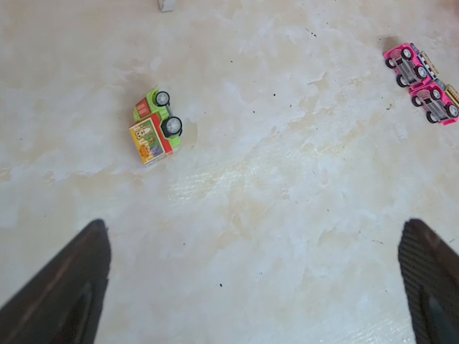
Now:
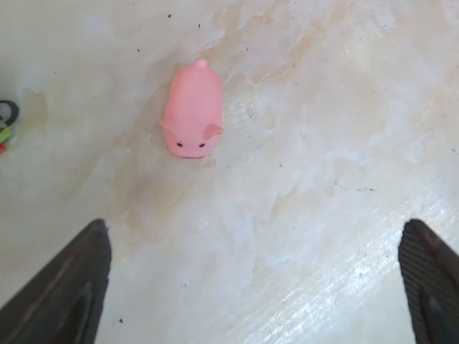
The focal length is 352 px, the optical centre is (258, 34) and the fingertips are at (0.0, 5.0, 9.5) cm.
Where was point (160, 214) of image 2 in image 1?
[252, 222]
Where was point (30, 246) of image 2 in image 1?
[175, 220]
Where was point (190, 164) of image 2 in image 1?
[274, 193]
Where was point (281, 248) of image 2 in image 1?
[321, 266]
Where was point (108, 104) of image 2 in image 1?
[231, 141]
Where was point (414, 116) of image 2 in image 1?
[412, 201]
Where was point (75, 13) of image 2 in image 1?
[220, 78]
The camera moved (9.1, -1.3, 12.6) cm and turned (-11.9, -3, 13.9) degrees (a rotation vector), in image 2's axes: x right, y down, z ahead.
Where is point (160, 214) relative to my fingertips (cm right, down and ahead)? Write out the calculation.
Same point in image 1: (252, 222)
Lens distortion: small
Without the rotation = (252, 222) rotated by (11.9, 3, -13.9) degrees = (304, 132)
Disparity in x = 304 - 160 = 144 px
Pixels from centre = 304 - 258 = 46 px
Depth = (focal length × move right - pixels from centre × move ahead) / disparity = (352 × 9.1 - 46 × 12.6) / 144 = (3203.2 - 579.6) / 144 = 2623.6 / 144 = 18.2 cm
Right of the camera ≈ -5.0 cm
Down from the camera ≈ 8.7 cm
Offset = (right, down, depth) - fingertips = (-5.0, 8.7, 18.2) - (0.0, 5.0, 9.5) = (-5.0, 3.7, 8.7) cm
Is that point where the fingertips would close? no
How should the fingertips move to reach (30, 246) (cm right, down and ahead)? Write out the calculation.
Same point in image 1: (175, 220)
Lens distortion: small
Without the rotation = (175, 220) rotated by (11.9, 3, -13.9) degrees = (235, 145)
Disparity in x = 235 - 30 = 205 px
Pixels from centre = 235 - 258 = -23 px
Depth = (focal length × move right - pixels from centre × move ahead) / disparity = (352 × 9.1 - (-23) × 12.6) / 205 = (3203.2 - (-289.8)) / 205 = 3493 / 205 = 17.0 cm
Right of the camera ≈ -11.0 cm
Down from the camera ≈ 9.6 cm
Offset = (right, down, depth) - fingertips = (-11.0, 9.6, 17.0) - (0.0, 5.0, 9.5) = (-11.0, 4.6, 7.5) cm
Is that point where the fingertips would close? no
